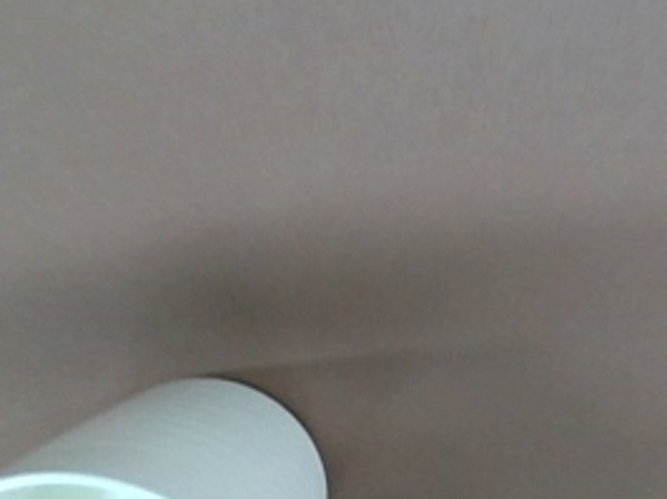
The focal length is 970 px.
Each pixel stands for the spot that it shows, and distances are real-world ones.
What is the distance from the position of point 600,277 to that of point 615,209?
0.053ft

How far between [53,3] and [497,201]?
0.108 meters

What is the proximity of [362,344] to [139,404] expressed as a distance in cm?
5.3

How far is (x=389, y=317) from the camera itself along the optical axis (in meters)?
0.230

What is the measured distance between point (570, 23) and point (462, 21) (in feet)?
0.077

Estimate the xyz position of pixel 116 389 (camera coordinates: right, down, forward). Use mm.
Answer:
(-52, 35, 243)

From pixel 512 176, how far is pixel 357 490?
0.284ft

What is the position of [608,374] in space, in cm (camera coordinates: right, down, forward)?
(6.6, 3.0, 22.6)

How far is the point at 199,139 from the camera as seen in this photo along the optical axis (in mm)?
229

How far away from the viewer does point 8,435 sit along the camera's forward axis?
0.250 m

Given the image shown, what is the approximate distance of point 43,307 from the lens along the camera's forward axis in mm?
242

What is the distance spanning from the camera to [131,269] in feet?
0.778

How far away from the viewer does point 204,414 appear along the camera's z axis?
209 millimetres

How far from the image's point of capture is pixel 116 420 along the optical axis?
203 mm

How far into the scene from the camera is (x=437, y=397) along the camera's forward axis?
23.3 centimetres

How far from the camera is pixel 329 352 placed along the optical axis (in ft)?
0.768

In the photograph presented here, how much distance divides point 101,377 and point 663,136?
14.5cm

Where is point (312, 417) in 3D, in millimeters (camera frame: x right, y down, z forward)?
(-5, 41, 238)
